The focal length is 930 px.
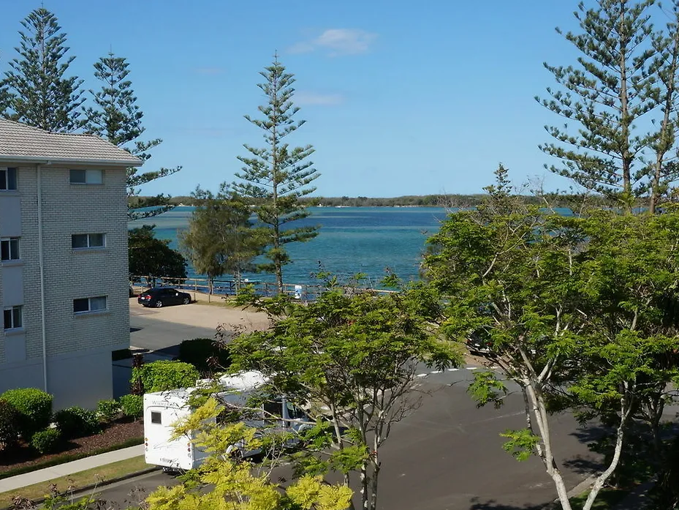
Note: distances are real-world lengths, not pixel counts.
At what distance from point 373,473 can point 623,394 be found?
3.67 m

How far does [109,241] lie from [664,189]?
20306 mm

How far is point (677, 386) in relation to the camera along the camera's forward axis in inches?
521

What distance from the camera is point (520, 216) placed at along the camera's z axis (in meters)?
14.9

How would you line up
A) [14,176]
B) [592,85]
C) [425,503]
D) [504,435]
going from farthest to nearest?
[592,85], [14,176], [425,503], [504,435]

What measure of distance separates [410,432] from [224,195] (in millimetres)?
27461

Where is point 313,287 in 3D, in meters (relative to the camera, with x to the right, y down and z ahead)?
(-0.47, 0.60, 17.20)

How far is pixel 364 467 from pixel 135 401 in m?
15.6

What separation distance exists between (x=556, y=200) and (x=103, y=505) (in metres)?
27.3

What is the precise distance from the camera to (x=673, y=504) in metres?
15.2

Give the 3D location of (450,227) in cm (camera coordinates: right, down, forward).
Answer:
(160, -39, 1338)

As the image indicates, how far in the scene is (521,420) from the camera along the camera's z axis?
27378mm

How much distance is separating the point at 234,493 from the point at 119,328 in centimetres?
1991

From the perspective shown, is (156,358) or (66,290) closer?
(66,290)

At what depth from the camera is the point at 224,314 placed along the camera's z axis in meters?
48.9

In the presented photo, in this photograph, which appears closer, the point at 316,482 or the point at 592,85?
the point at 316,482

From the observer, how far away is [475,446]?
24.1 metres

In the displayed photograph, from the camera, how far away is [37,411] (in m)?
24.0

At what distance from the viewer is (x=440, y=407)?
28666 mm

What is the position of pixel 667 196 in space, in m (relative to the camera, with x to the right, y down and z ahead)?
(12.38, -2.19, 35.04)

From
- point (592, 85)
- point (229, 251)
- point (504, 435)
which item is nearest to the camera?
point (504, 435)

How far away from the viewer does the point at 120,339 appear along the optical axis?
28.5 m
